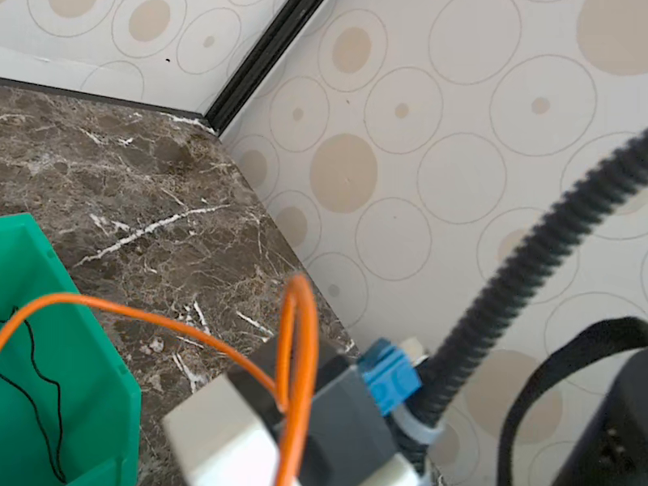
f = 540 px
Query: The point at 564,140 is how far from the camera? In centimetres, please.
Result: About 66.1cm.
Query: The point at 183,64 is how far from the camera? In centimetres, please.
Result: About 74.6cm.
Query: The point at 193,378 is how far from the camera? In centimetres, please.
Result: About 47.5cm.
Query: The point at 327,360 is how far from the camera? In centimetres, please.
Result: About 12.6cm.
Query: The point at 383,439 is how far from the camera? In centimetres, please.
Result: About 13.5cm.
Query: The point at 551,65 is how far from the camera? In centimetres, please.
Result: About 66.2cm.
